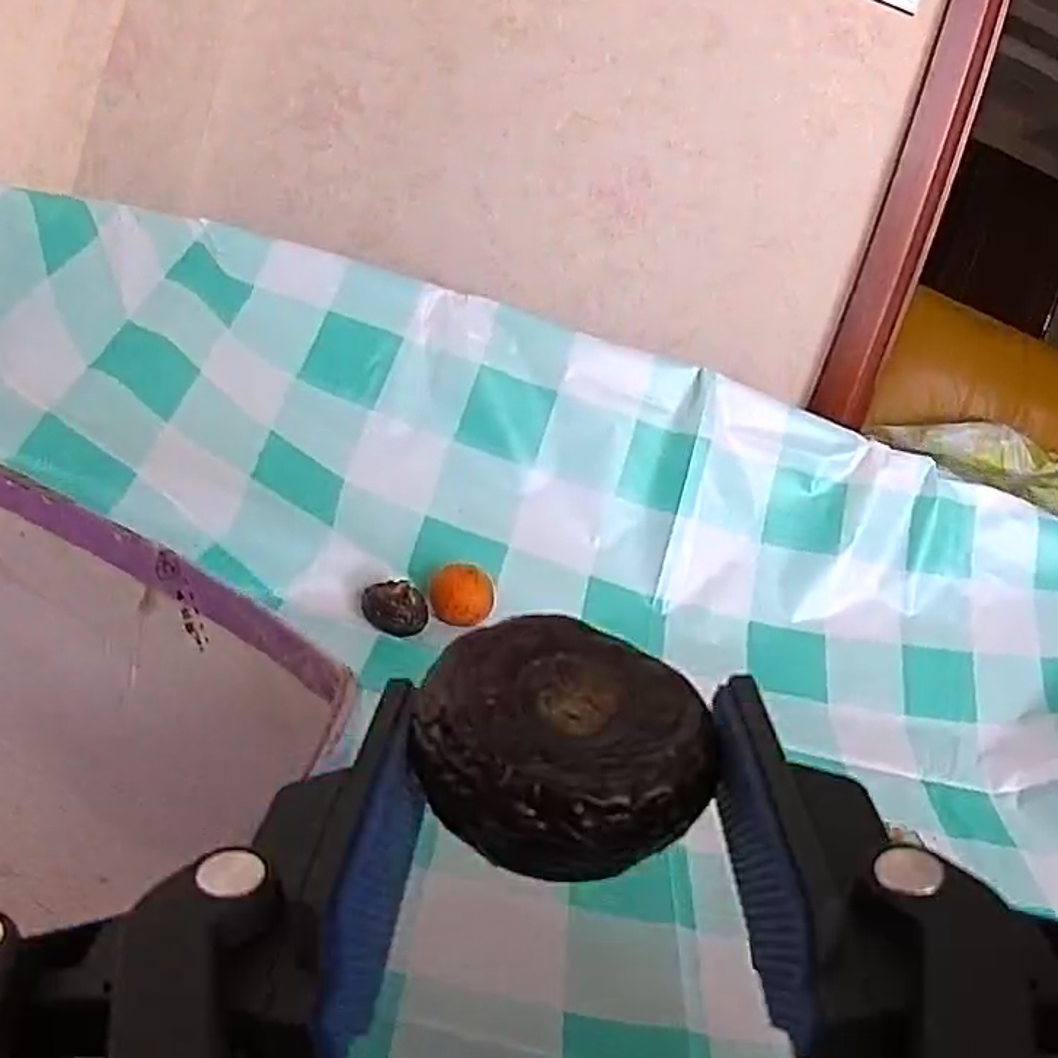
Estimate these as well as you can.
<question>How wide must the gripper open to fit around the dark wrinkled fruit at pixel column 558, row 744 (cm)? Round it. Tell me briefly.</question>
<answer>Around 4 cm across.</answer>
